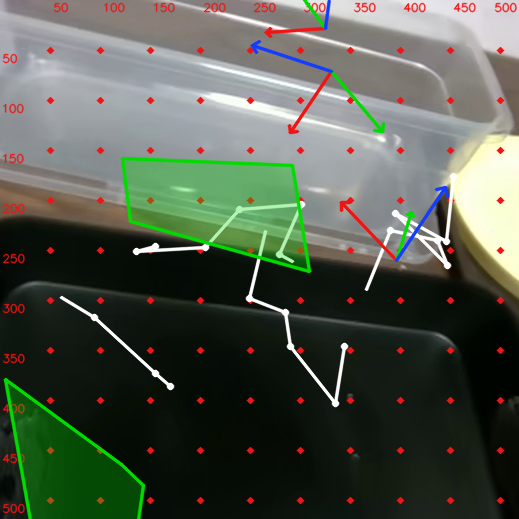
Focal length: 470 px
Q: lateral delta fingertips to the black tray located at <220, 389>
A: 0.8 inches to the left to line up with the black tray located at <220, 389>.
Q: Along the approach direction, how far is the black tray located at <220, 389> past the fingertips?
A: About 4.1 inches, forward only.
